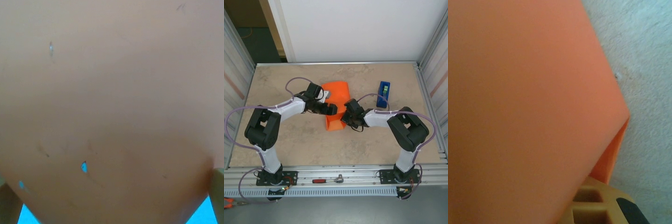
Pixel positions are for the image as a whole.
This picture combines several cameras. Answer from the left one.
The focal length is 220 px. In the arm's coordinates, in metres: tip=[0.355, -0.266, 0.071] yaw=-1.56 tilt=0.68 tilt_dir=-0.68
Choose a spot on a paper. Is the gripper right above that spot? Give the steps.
Paper: pixel (103, 77)
Where the gripper would land: (114, 179)
Offset right in the image ≈ -0.012 m
Offset up in the image ≈ 0.041 m
Image right, in the arm's axes = (cos(yaw), sin(yaw)) = (cos(-1.56), sin(-1.56)) = (0.011, -1.000)
Image up, in the arm's axes = (-sin(yaw), cos(yaw)) = (1.000, 0.011)
Move = offset right · image right + offset up · image up = -0.012 · (0.011, -1.000) + 0.041 · (1.000, 0.011) = (0.041, 0.012) m
Goal = tip + move = (0.355, -0.266) + (0.041, 0.012) = (0.396, -0.254) m
Distance to move = √(0.041² + 0.012²) = 0.043 m
Lined up (within 0.02 m)? 0.043 ≥ 0.02, so no
